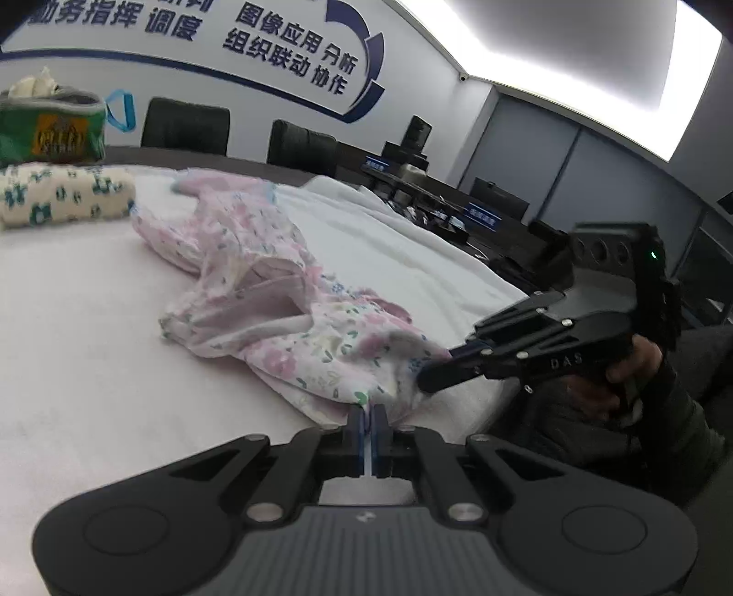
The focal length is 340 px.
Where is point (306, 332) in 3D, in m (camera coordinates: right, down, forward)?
(-0.036, 0.002, 0.200)

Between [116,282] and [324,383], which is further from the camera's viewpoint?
[116,282]

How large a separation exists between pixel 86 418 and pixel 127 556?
0.134 meters

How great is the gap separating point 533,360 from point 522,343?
1.4cm

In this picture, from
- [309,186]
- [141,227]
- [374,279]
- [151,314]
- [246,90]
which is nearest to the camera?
[151,314]

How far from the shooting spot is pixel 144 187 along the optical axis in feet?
1.414

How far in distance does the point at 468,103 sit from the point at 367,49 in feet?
5.863

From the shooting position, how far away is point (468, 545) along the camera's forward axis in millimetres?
48

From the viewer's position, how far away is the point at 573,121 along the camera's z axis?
3.109m

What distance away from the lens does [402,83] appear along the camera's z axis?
10.158ft

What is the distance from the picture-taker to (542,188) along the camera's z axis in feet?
11.829

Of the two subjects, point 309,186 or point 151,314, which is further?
point 309,186

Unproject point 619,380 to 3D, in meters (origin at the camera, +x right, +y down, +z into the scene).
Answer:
(0.184, 0.037, 0.195)

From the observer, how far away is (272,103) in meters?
2.398

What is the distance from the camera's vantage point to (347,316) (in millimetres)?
204

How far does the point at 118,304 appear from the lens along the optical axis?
0.202 m

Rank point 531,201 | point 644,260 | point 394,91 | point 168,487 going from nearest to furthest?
point 168,487
point 644,260
point 394,91
point 531,201

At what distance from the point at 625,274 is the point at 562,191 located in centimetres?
433.2

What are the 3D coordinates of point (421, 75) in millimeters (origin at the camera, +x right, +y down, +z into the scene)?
(653, -3020, 3170)

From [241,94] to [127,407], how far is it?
9.703 feet

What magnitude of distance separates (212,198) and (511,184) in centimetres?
440.8

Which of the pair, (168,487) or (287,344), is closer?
(168,487)

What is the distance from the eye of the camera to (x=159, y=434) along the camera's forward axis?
0.141m
